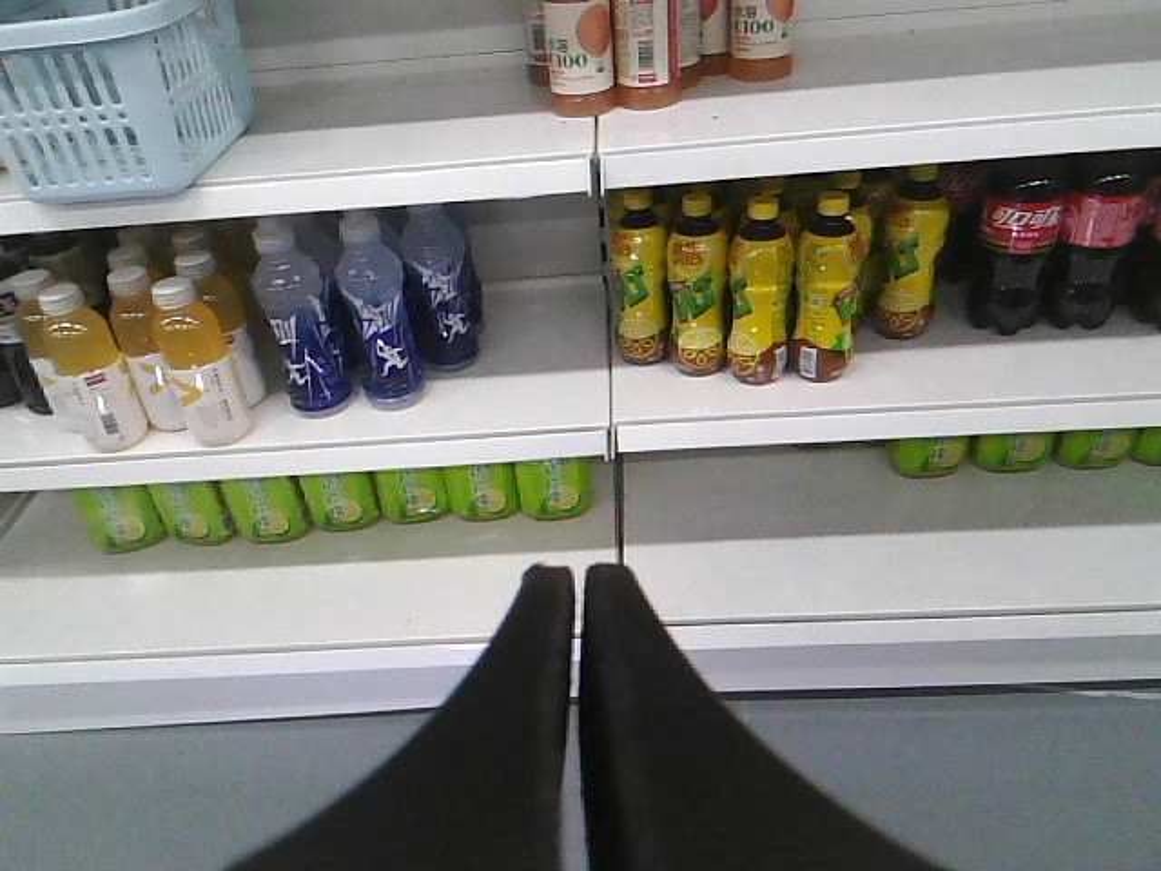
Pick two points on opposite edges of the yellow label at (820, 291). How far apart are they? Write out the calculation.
Real span: about 5.7 cm
Edges: (799, 290), (855, 293)
Span in pixels = sqrt((855 - 799)^2 + (293 - 290)^2) = 56 px
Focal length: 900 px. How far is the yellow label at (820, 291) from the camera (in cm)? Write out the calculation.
Distance = focal length * real span / span in pixels = 900 * 5.7 / 56 = 91.6 cm
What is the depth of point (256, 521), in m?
1.064
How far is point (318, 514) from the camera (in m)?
1.079
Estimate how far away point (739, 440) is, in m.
0.966
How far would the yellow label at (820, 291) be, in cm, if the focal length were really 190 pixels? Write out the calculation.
Distance = focal length * real span / span in pixels = 190 * 5.7 / 56 = 19.3 cm
